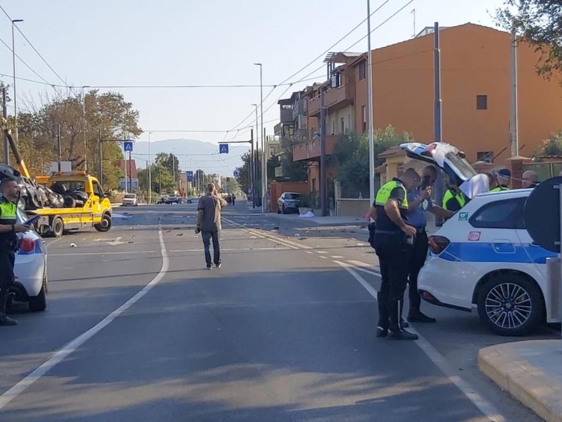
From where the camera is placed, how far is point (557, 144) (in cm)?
3991

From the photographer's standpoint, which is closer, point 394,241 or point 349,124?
point 394,241

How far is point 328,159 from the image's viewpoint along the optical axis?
52557 mm

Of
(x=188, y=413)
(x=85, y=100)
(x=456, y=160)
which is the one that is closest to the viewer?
(x=188, y=413)

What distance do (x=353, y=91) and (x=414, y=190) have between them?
4303cm

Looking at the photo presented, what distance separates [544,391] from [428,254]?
367 cm

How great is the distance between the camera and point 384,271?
874 cm

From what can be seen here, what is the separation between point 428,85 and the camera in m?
48.9

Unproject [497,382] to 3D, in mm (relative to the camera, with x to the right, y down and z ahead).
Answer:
(1856, 1463, 6991)

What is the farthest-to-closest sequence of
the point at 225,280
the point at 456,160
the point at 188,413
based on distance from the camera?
the point at 225,280
the point at 456,160
the point at 188,413

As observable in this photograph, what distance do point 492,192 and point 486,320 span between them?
150cm

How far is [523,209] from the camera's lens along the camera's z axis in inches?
328

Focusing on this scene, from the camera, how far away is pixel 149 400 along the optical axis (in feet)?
21.9

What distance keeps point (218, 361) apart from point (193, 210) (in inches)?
2433

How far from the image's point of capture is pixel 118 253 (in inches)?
902

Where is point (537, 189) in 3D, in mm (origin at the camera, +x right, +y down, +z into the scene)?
(2291, -195, 7301)

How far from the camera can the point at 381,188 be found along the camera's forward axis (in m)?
8.88

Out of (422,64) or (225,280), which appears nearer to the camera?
(225,280)

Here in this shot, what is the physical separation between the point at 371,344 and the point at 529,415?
277cm

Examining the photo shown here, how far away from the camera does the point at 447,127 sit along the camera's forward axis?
48.0m

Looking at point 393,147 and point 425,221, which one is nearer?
point 425,221

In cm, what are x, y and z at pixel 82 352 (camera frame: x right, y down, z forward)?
(-208, 148, 862)

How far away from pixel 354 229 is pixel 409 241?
1056 inches
